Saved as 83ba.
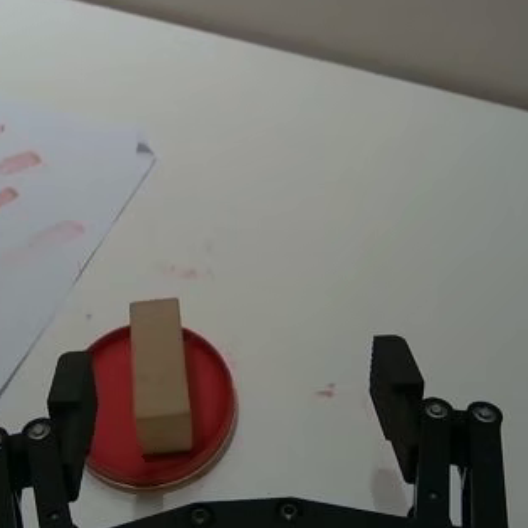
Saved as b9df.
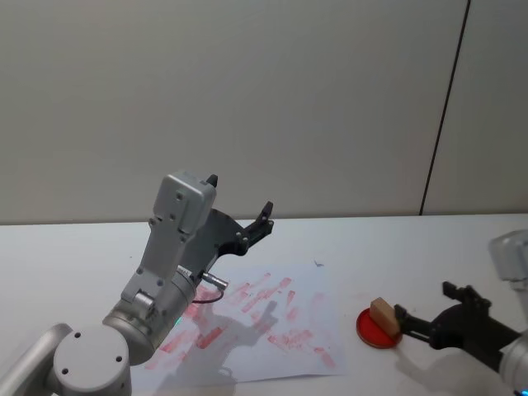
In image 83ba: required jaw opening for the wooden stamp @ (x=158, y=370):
1.8 centimetres
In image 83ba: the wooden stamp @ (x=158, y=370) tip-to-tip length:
5.4 centimetres
